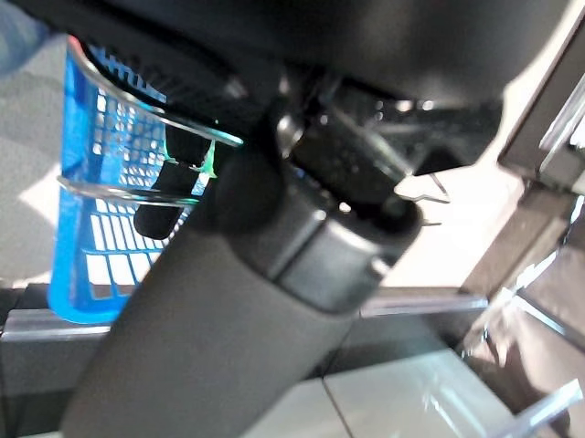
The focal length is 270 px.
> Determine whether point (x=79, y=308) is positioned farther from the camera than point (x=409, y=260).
No
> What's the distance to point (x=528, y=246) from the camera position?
About 119.5 cm
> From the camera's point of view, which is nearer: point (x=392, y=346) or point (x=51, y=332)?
Point (x=51, y=332)
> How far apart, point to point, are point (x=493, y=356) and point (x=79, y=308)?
About 176.4 cm
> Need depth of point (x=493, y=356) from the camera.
About 139.8 cm
